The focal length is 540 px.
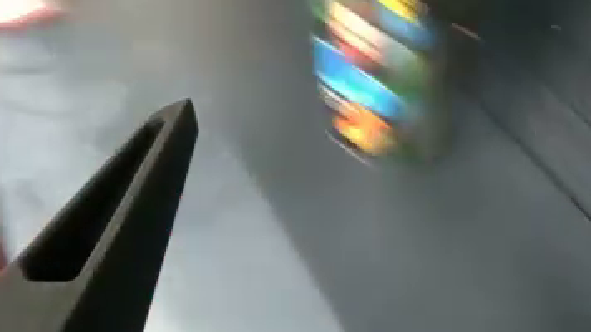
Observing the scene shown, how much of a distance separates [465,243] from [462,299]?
1.24 inches

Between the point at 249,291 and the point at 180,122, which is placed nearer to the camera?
the point at 180,122

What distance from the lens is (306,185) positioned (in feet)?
1.056

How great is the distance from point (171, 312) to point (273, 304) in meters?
0.052

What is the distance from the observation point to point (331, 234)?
306 millimetres

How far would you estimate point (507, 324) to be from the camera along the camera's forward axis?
27.4 cm

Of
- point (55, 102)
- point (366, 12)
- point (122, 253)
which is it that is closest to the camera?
point (122, 253)

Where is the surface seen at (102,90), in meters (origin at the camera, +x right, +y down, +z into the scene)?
(-0.122, -0.049, 0.366)

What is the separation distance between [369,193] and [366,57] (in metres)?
0.086

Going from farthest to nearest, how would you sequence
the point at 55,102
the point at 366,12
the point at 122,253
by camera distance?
the point at 55,102, the point at 366,12, the point at 122,253

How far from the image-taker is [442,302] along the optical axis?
11.14 inches

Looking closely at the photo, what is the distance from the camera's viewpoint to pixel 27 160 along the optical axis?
34.6 centimetres

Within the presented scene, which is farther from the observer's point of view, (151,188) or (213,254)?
(213,254)

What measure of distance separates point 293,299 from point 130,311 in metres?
0.206

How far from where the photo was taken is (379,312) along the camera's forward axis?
11.18 inches

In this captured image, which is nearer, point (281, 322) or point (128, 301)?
point (128, 301)

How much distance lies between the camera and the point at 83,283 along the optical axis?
0.260 feet

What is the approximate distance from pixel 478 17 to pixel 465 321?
0.169 metres

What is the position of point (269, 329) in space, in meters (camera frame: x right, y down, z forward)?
(-0.012, 0.083, 0.286)

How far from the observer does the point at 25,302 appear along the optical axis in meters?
0.077

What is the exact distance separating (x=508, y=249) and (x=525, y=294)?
0.025m

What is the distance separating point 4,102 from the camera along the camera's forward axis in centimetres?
37.0

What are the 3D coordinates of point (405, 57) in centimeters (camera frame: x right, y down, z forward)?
(5.4, -5.3, 25.9)
